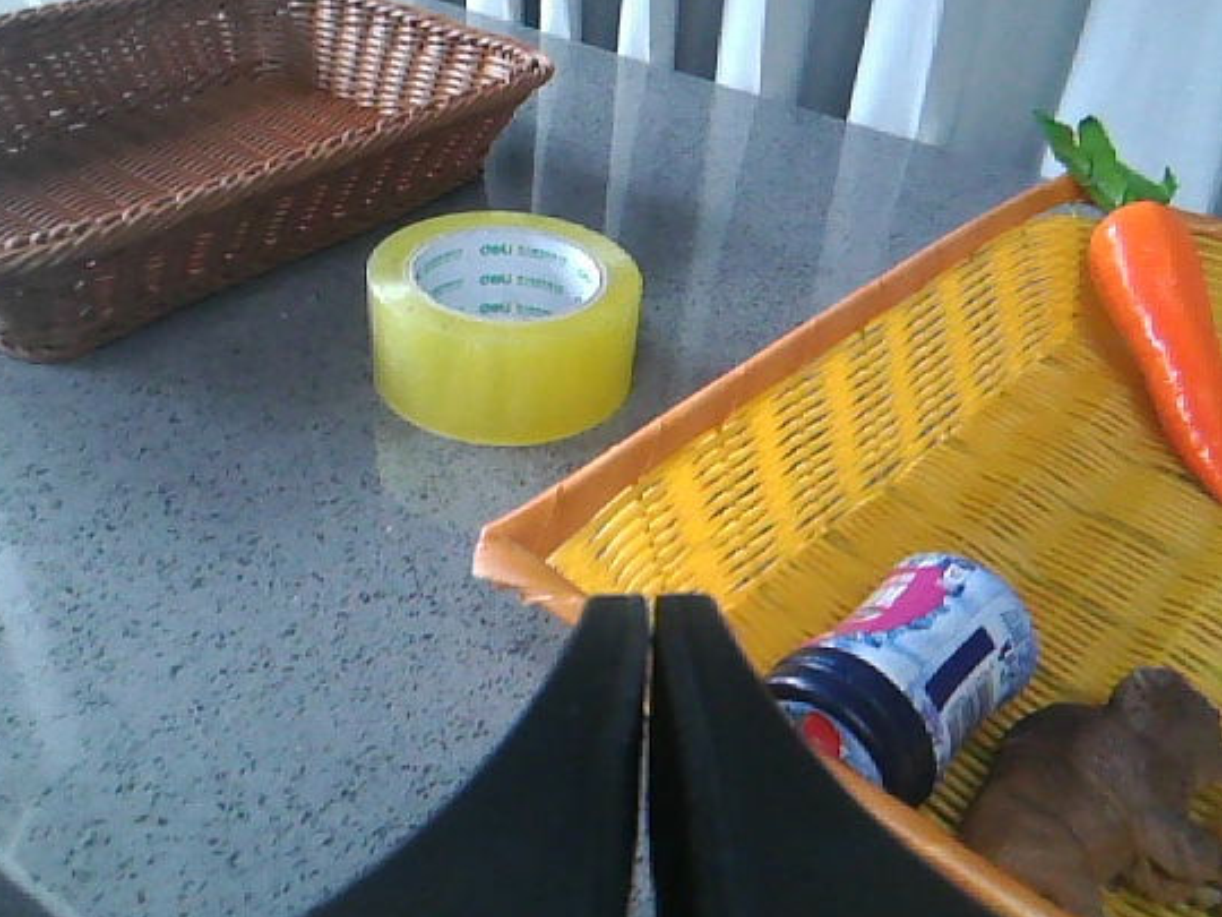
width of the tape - 10.5 centimeters
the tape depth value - 42.0 centimeters
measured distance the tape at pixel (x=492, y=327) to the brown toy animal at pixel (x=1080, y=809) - 25.4 centimeters
